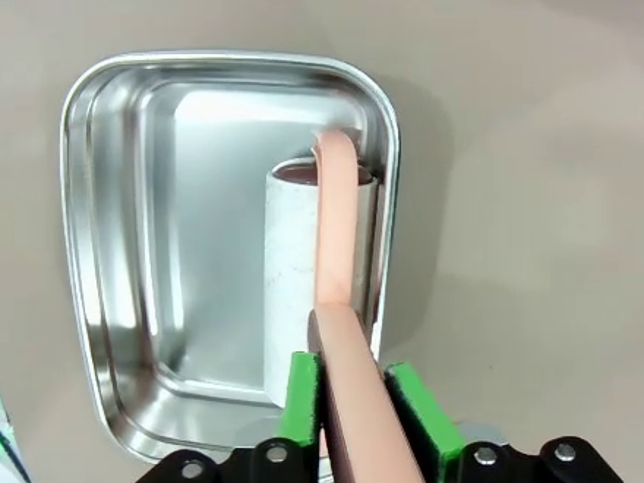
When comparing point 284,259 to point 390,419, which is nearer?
point 390,419

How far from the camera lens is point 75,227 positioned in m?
0.201

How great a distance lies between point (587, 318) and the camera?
0.248m

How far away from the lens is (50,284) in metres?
0.273

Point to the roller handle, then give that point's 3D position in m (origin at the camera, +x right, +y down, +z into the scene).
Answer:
(338, 234), at (0.006, -0.002, 0.177)

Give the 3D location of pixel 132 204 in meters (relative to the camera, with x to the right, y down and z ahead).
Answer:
(-0.090, -0.018, 0.241)

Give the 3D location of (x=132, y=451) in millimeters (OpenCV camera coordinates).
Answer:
(-94, 100, 232)

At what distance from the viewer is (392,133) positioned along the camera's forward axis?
17.2 cm

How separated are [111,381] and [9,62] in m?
0.172

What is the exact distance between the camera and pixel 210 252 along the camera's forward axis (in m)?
0.257

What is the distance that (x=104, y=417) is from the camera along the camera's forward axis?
226 millimetres

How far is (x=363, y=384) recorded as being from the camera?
135 millimetres

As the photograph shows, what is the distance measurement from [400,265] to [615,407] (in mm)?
159

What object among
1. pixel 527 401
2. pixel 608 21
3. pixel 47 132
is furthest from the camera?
pixel 527 401

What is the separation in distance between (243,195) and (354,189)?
0.271ft

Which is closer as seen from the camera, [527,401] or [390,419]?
[390,419]

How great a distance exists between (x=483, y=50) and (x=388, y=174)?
3.31 inches

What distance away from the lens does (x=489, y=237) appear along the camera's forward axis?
0.240 meters
